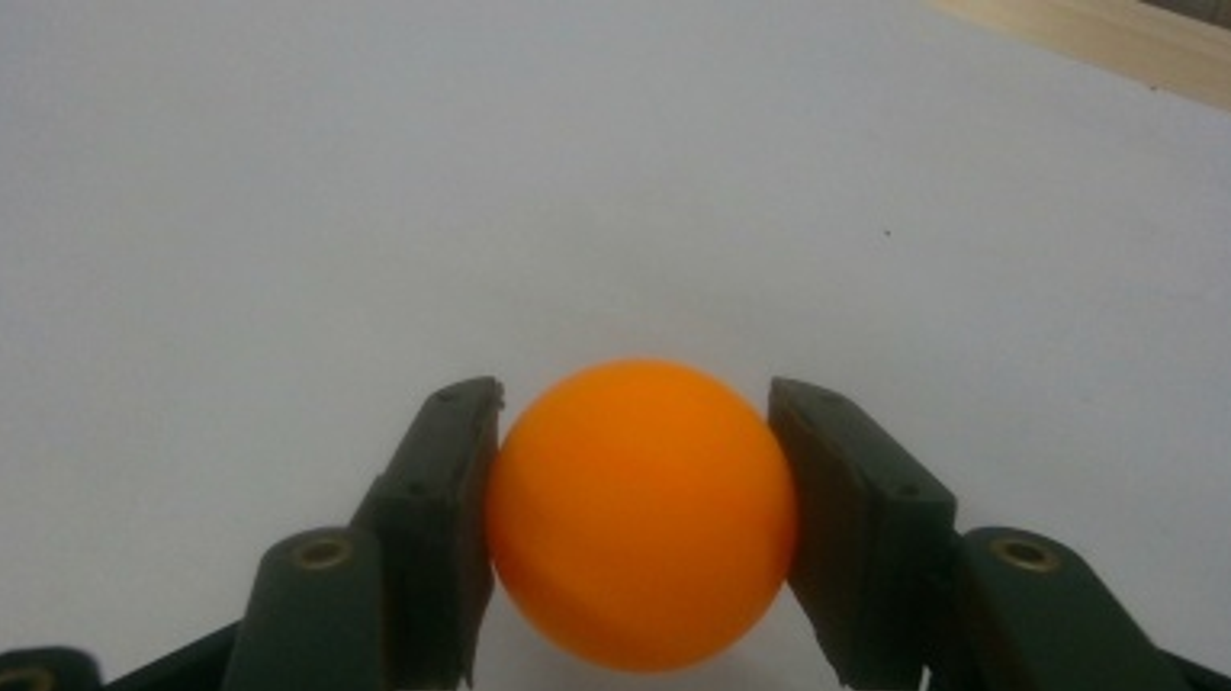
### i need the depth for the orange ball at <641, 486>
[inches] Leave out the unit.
3.0

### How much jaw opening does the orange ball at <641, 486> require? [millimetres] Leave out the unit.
36

